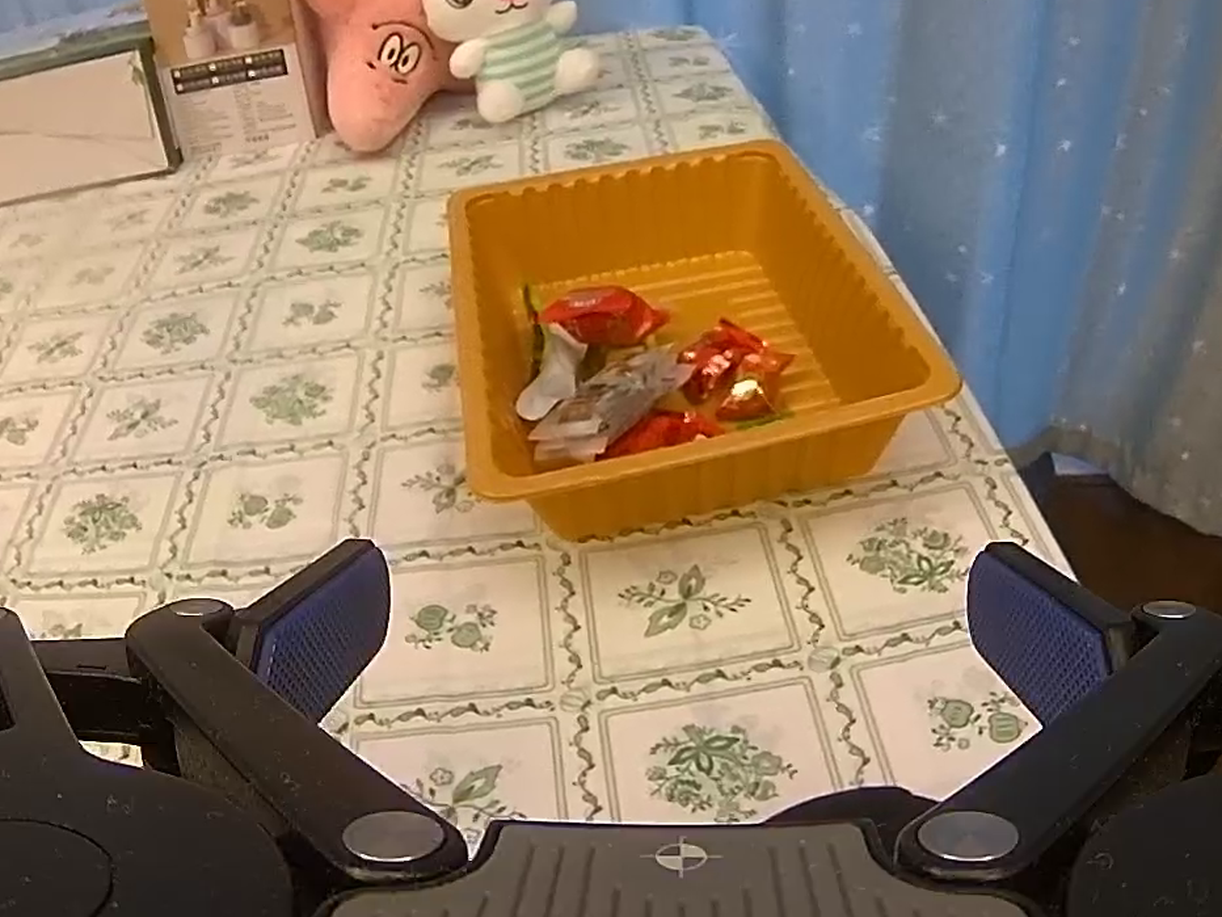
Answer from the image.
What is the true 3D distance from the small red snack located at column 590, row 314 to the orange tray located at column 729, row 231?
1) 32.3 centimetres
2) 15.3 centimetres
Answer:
2)
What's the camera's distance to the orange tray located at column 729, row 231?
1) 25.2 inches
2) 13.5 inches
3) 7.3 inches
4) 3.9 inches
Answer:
1)
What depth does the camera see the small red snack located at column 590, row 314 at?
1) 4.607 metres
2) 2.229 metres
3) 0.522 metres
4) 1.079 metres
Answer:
3)
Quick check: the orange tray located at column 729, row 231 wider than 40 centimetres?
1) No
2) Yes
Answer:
1)
